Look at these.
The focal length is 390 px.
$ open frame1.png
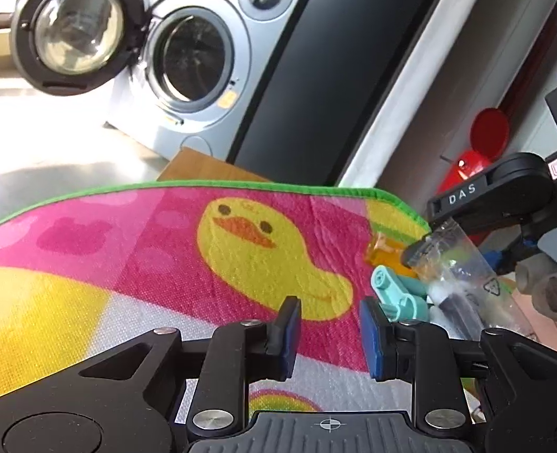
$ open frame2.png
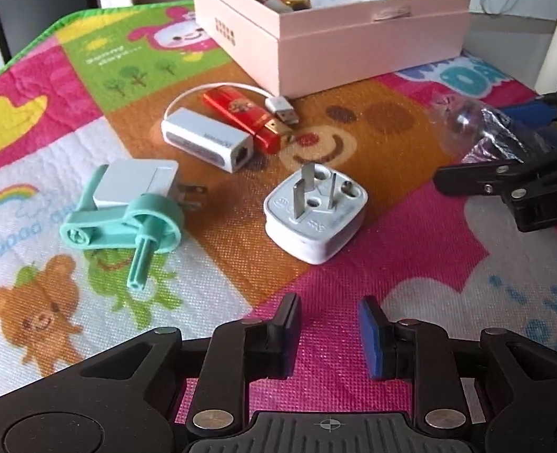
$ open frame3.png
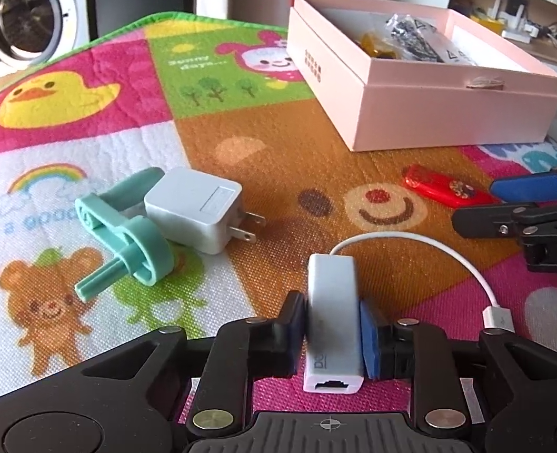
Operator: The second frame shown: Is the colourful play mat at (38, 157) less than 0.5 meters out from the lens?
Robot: yes
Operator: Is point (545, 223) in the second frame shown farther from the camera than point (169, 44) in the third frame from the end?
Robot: no
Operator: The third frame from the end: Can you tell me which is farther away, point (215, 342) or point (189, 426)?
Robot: point (215, 342)
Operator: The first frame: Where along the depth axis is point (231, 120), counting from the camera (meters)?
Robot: 1.29 meters
